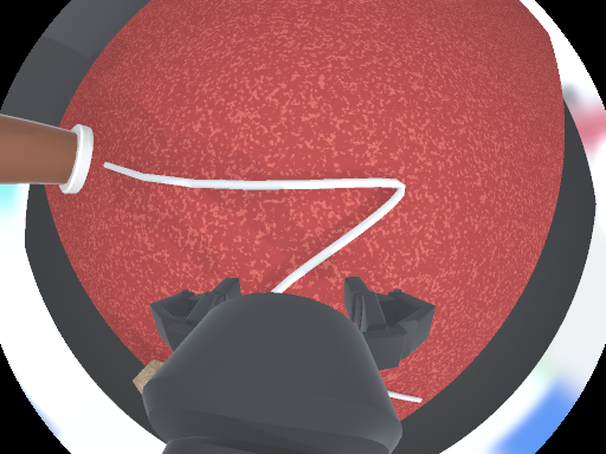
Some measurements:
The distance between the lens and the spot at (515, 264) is 12.8 cm.
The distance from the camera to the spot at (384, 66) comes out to 11.9 cm.
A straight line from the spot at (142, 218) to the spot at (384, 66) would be 23.9 cm long.
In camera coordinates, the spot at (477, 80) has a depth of 11.3 cm.
